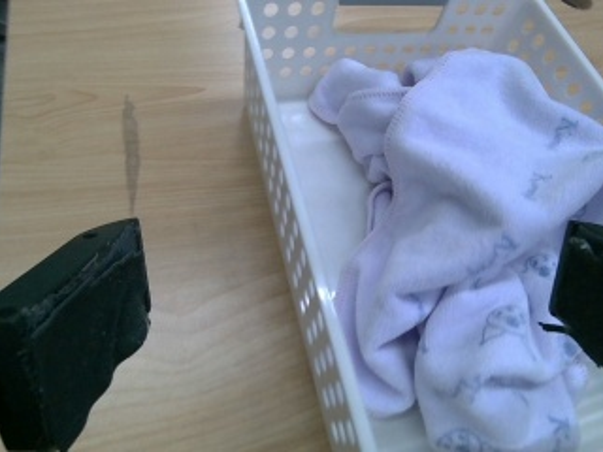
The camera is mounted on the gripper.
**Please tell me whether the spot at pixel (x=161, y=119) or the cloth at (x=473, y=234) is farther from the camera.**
spot at pixel (x=161, y=119)

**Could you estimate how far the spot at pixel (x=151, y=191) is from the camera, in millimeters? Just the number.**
246

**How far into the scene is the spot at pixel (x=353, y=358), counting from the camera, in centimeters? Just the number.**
21.4

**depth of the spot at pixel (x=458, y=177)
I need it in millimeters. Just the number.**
198

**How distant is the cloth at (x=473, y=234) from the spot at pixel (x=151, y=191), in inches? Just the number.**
7.1

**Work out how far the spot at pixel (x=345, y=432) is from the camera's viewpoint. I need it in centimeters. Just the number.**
15.4

